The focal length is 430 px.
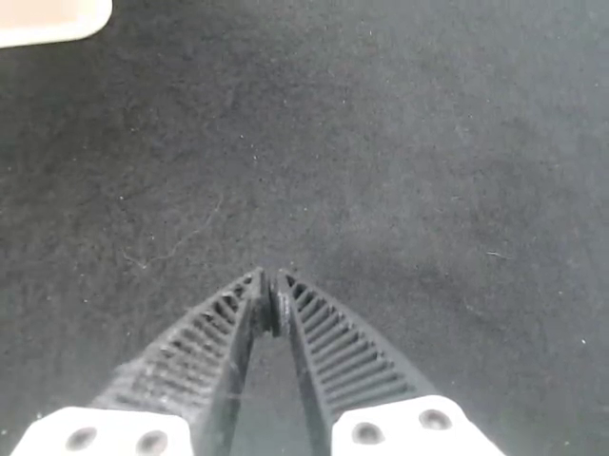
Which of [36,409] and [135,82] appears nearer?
[36,409]

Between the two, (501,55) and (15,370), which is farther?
(501,55)

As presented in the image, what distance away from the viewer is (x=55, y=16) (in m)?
0.193

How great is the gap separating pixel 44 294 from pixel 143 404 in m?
0.104

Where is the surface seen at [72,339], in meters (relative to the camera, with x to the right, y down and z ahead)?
(-0.083, 0.043, 0.159)

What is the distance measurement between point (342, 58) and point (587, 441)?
190 millimetres

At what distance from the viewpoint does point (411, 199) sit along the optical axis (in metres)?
0.188

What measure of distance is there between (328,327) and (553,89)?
7.14 inches

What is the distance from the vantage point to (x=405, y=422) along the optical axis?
7.8 cm

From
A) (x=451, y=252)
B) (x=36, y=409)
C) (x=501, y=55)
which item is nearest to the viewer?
(x=36, y=409)

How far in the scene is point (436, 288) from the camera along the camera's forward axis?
176 mm

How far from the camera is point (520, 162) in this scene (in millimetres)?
197

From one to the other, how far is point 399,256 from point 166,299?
0.310 ft

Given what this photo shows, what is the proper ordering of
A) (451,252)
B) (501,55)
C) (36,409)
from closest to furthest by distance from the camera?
(36,409)
(451,252)
(501,55)

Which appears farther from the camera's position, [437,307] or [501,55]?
[501,55]

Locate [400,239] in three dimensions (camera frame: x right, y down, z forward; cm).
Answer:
(4.2, 0.8, 18.1)

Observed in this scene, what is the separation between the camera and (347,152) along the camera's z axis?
19.3 centimetres

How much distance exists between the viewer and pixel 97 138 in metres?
0.186

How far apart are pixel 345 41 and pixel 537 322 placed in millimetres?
153

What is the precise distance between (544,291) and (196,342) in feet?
0.484

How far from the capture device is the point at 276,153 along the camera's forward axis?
0.623 ft

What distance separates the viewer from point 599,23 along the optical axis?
22.9 cm

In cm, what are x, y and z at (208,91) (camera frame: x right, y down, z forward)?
(-4.1, -5.9, 19.8)
